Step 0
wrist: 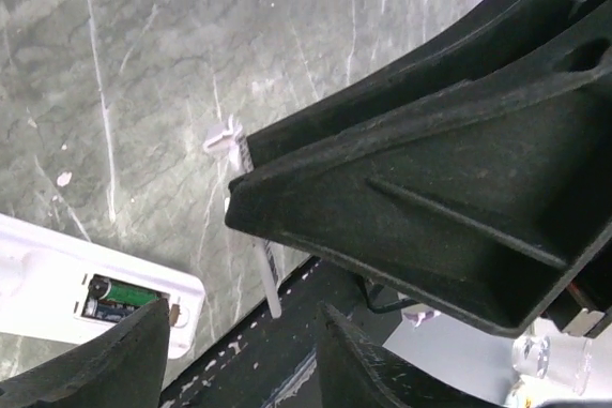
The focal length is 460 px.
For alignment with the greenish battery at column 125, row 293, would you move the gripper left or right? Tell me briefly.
For the greenish battery at column 125, row 293, it's left.

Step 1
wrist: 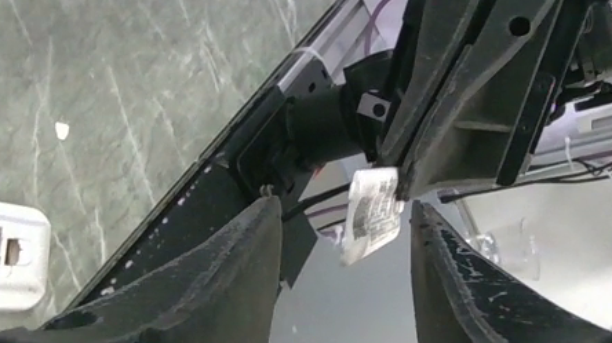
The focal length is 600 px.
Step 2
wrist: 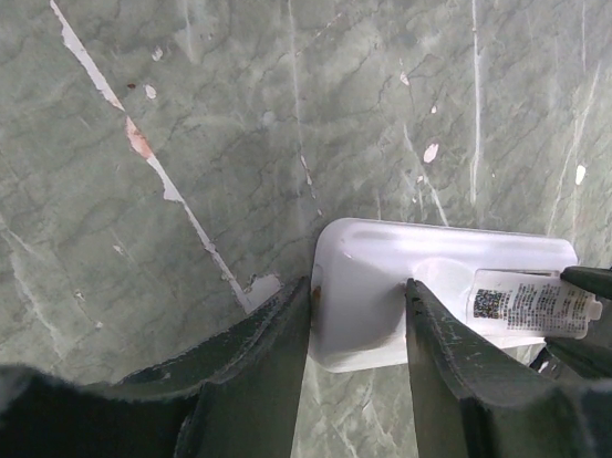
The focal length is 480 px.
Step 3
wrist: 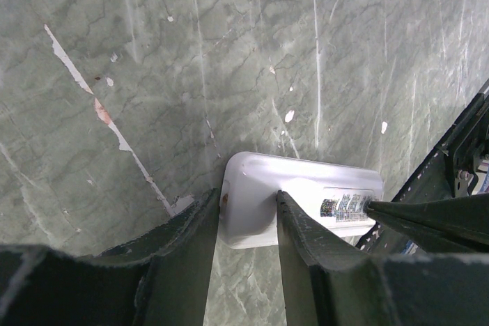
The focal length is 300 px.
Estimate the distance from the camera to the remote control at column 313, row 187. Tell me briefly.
0.168 m from the camera.

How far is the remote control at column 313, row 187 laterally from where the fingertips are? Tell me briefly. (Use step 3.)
Around 0.036 m to the right.

